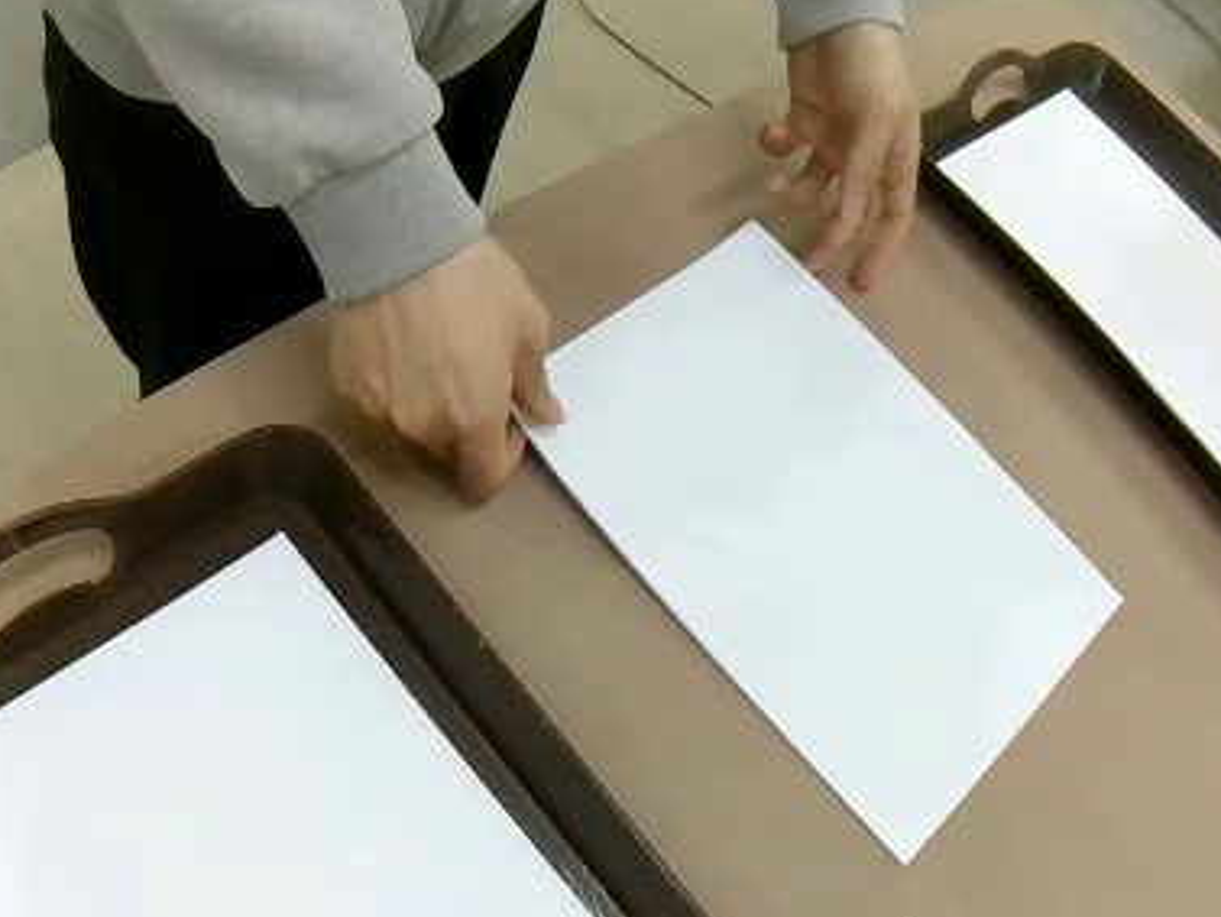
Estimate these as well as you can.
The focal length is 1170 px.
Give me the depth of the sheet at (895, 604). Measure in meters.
0.558 meters

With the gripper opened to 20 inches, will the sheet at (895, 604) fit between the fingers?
yep

